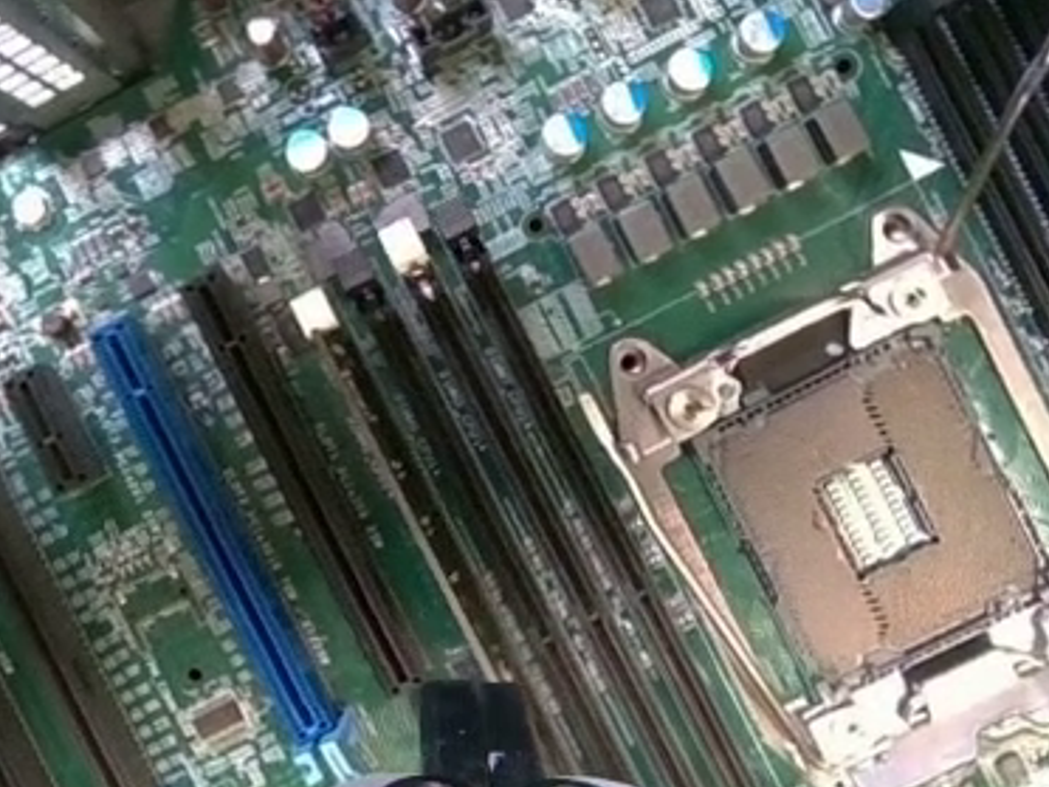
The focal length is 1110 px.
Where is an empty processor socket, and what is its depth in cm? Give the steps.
Pixel: (869, 517)
Opposite edges: (808, 381), (940, 640)
Apparent size = √((940 − 808)² + (640 − 381)²) = 291 px
Physical size ≈ 5.6 cm
Distance from the camera = focal length × physical size ÷ apparent size = 1110 × 5.6 ÷ 291 = 21.4 cm
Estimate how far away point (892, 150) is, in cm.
21.2
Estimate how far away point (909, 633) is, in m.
0.213
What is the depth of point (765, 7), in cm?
21.4
